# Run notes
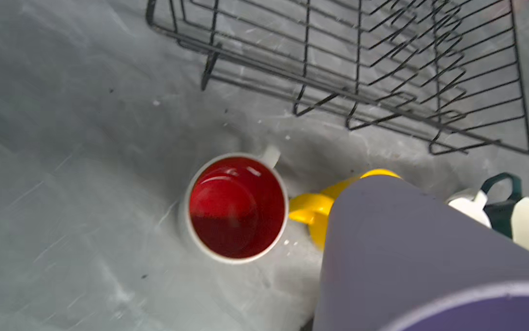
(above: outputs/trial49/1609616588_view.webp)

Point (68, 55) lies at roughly 33.4 cm from the camera.
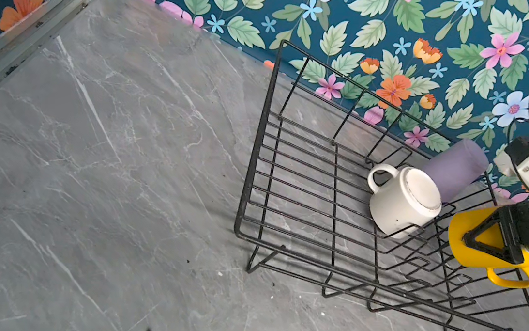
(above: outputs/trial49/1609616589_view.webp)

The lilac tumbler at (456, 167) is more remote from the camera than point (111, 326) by 16.5 cm.
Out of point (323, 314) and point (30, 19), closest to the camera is point (323, 314).
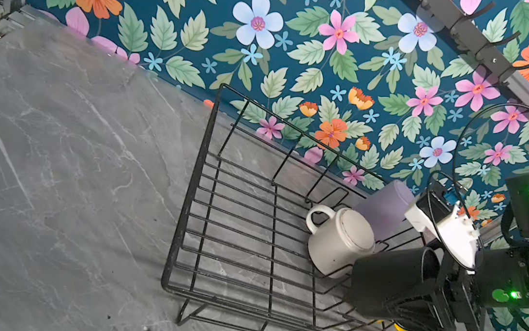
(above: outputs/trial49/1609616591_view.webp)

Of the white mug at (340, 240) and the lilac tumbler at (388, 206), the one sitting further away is the lilac tumbler.
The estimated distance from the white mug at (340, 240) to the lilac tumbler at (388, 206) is 13.7 cm.
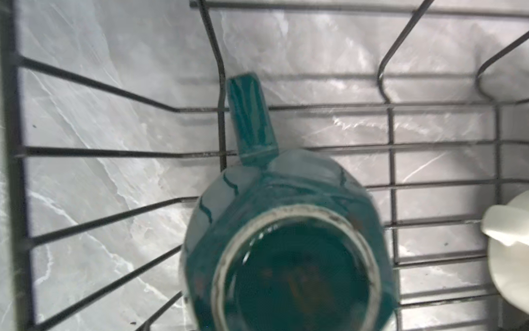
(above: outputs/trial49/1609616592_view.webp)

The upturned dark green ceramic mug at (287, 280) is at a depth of 9.0 cm.
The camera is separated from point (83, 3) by 22.5 cm.
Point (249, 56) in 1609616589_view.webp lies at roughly 65.0 cm from the camera.
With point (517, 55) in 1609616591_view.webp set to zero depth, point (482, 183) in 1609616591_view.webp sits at 22.4 cm.
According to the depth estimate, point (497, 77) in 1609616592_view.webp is 22.7 cm from the camera.
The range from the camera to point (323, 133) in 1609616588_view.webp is 40.3 cm.
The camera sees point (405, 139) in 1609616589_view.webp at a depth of 75.3 cm.
